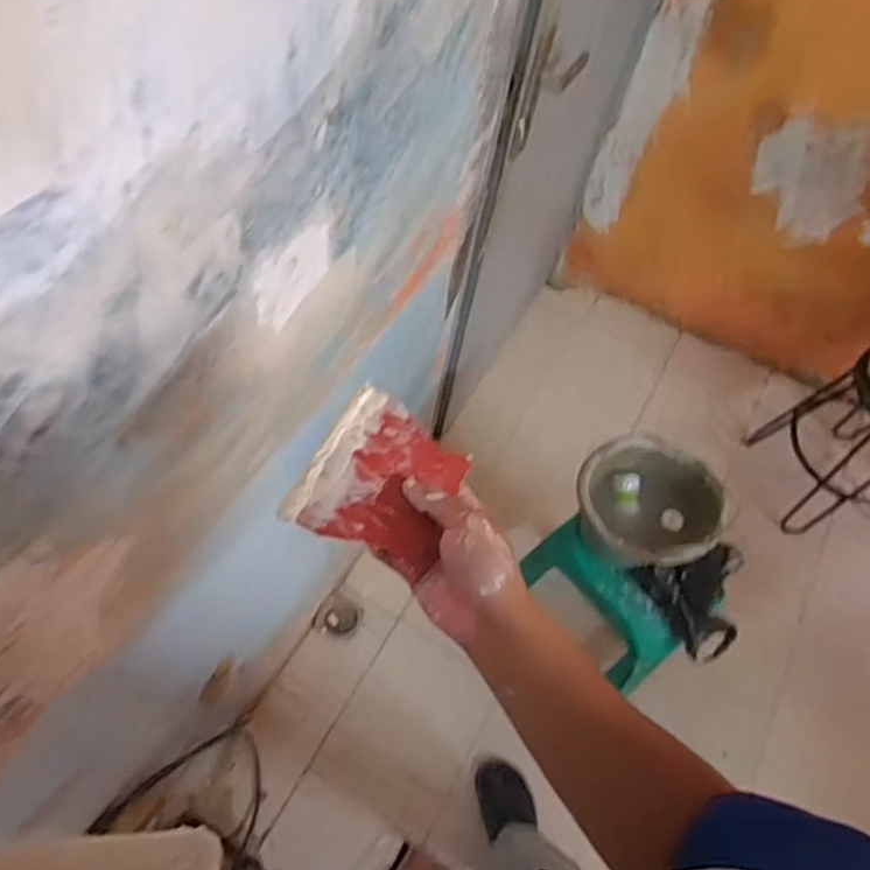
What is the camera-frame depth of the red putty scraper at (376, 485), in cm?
50.0
